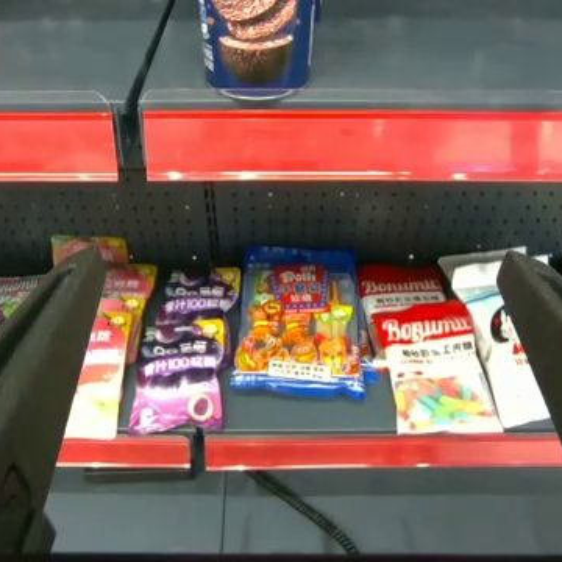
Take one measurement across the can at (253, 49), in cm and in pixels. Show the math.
True size ≈ 6.2 cm
Endpoints: (203, 49), (311, 49)
Size in pixels = 311 - 203 = 108 px
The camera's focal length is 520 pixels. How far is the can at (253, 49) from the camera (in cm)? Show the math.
Distance = focal length · true size / size in pixels = 520 · 6.2 / 108 = 29.9 cm
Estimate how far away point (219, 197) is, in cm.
71.3
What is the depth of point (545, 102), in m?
0.295
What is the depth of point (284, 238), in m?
0.756
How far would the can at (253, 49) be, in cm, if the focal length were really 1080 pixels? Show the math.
Distance = focal length · true size / size in pixels = 1080 · 6.2 / 108 = 62.0 cm
